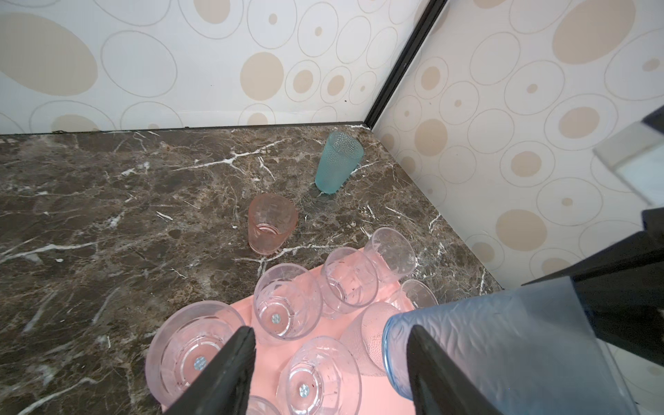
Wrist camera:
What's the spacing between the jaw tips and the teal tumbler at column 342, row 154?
0.383 metres
